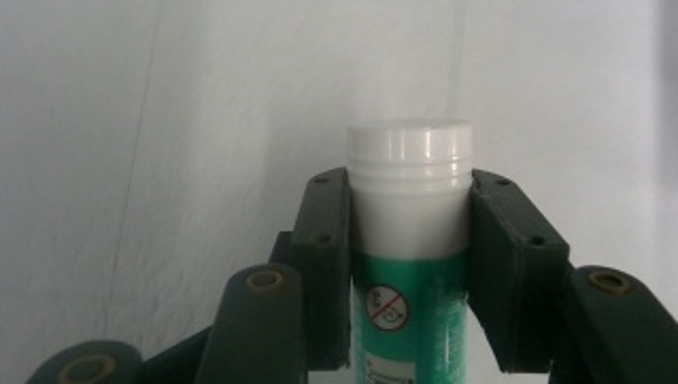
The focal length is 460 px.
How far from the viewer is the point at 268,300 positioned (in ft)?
0.219

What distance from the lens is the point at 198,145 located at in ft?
0.435

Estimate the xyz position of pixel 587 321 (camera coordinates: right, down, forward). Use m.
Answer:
(0.034, 0.018, 0.061)

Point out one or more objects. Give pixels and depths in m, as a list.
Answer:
- green-and-white tube (409,278): 0.086 m

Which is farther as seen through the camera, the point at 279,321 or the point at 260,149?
the point at 260,149

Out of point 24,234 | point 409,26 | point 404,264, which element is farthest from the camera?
point 409,26

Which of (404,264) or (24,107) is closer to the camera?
(404,264)

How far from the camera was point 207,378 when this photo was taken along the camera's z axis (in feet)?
0.174

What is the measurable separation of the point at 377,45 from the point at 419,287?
0.089 m

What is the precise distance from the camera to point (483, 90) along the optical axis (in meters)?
0.155

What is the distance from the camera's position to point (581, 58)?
16.5 cm

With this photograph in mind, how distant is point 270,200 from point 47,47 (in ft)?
0.234

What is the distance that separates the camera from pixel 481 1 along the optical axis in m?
0.156

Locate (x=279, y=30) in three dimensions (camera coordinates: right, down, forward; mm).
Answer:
(-18, -49, 140)

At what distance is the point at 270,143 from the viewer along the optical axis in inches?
5.40

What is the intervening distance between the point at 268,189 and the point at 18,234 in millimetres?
64

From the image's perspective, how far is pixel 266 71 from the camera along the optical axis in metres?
0.138

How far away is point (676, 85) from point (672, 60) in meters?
0.011
